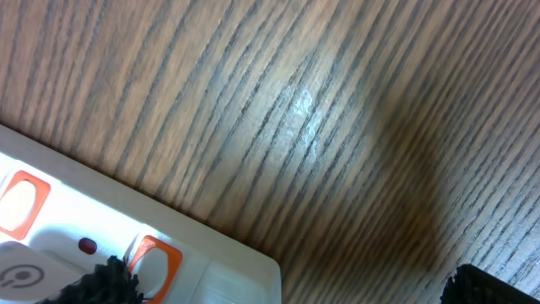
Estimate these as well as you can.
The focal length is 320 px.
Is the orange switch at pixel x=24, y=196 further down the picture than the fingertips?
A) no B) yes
A) no
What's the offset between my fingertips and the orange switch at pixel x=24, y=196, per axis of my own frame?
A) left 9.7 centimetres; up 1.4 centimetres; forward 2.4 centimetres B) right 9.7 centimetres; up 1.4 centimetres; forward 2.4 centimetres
A) left 9.7 centimetres; up 1.4 centimetres; forward 2.4 centimetres
